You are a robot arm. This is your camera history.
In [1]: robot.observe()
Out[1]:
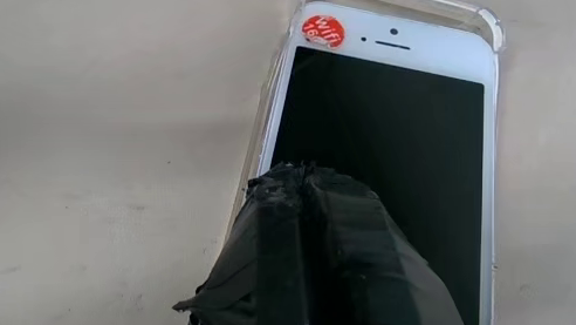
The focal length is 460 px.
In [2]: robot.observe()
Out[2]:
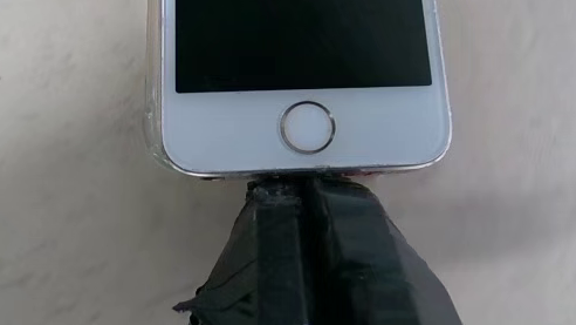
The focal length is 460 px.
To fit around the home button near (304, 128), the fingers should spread 0.010 metres.
